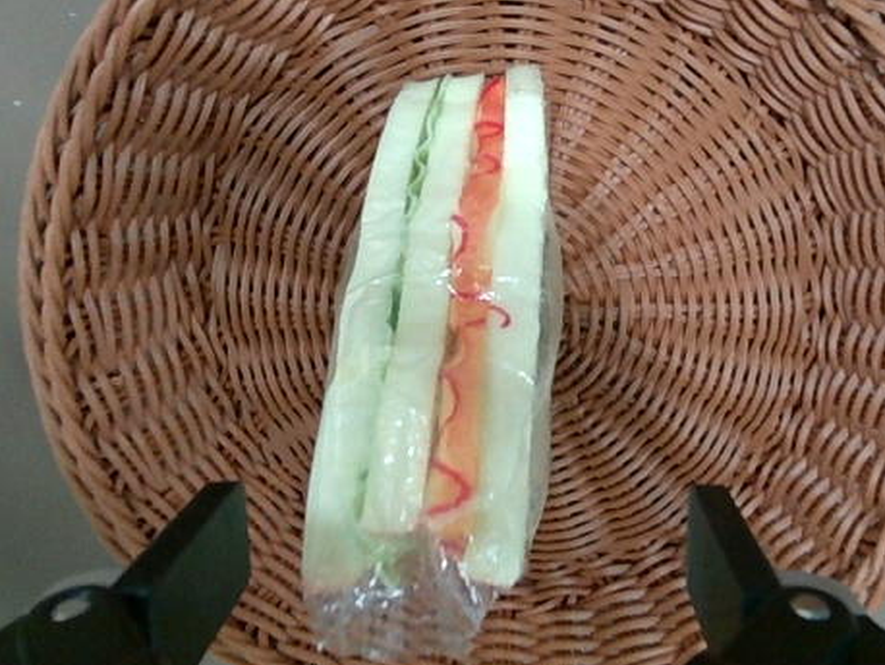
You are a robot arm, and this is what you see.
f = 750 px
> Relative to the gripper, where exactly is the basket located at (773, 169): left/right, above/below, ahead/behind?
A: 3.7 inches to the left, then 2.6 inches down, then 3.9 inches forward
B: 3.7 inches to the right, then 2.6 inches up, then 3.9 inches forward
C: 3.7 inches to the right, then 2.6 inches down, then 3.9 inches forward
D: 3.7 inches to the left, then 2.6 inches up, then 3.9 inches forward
B
